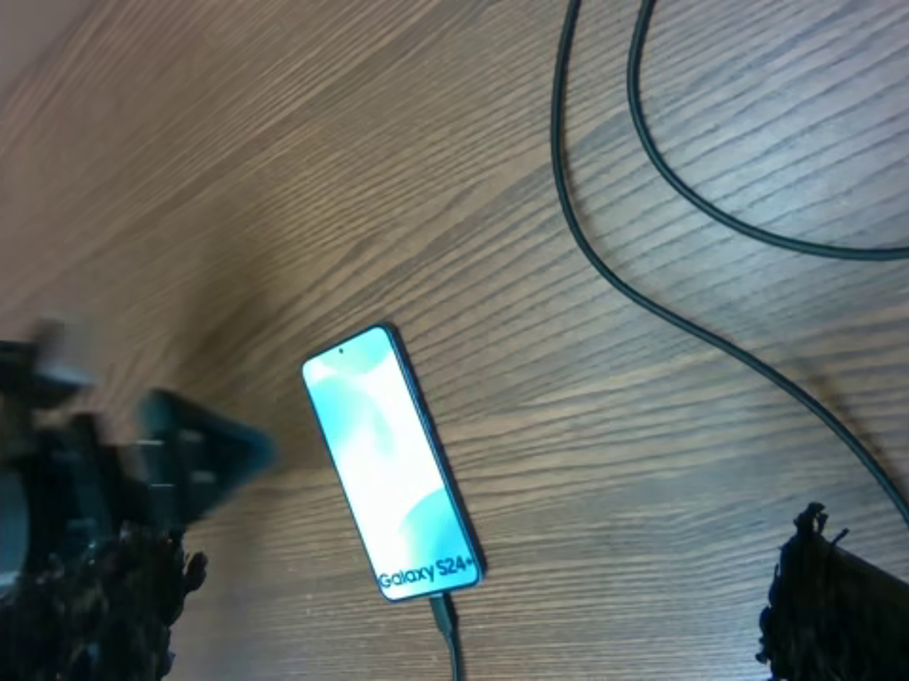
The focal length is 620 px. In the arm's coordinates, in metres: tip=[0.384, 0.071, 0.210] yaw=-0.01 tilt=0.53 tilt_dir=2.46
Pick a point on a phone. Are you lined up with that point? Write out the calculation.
Phone: pixel (409, 519)
Going straight down, the gripper lands at: (678, 368)
Offset right in the image ≈ -0.148 m
Offset up in the image ≈ -0.099 m
Image right, in the arm's axes = (cos(yaw), sin(yaw)) = (cos(-0.01), sin(-0.01)) = (1.000, -0.010)
Image up, in the arm's axes = (-sin(yaw), cos(yaw)) = (0.010, 1.000)
Move = offset right * image right + offset up * image up = -0.148 * (1.000, -0.010) + (-0.099) * (0.010, 1.000) = (-0.149, -0.098) m
Target = tip + move = (0.384, 0.071) + (-0.149, -0.098) = (0.235, -0.027) m
Length of the move = sqrt((-0.149)^2 + (-0.098)^2) = 0.178 m
Lined up (within 0.02 m)? 0.178 >= 0.02, so no
